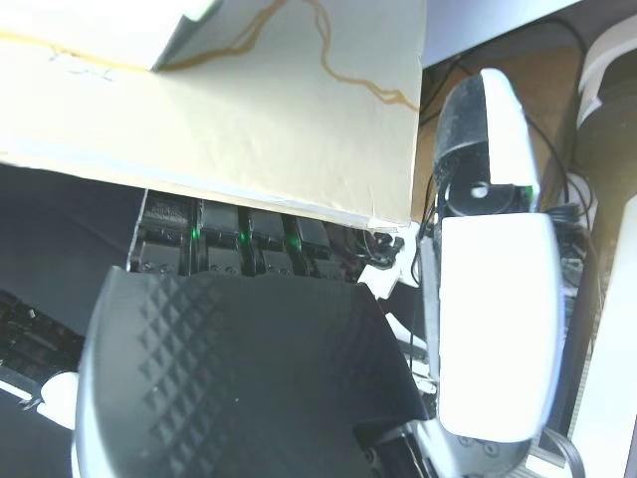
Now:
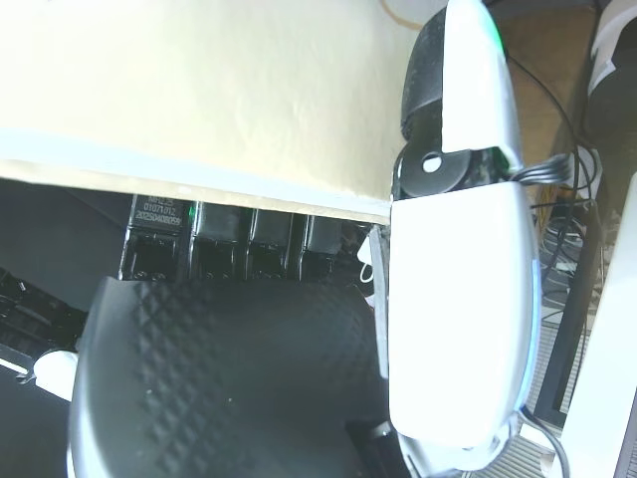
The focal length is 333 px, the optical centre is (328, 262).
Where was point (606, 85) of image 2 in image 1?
[594, 119]
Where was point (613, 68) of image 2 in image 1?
[599, 103]
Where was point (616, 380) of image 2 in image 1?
[618, 408]
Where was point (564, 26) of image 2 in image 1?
[552, 64]
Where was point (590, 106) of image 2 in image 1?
[579, 138]
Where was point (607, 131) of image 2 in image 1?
[598, 162]
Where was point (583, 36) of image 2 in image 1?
[570, 73]
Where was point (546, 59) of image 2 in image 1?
[535, 95]
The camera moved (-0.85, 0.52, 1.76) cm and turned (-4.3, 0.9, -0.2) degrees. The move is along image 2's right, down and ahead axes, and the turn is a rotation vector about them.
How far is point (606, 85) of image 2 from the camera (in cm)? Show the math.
Same point in image 1: (594, 119)
Lens distortion: too large to triangulate
Estimated depth ≈ 54.0 cm
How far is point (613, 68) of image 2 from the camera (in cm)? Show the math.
Same point in image 1: (599, 103)
Lens distortion: too large to triangulate
Estimated depth ≈ 52.4 cm
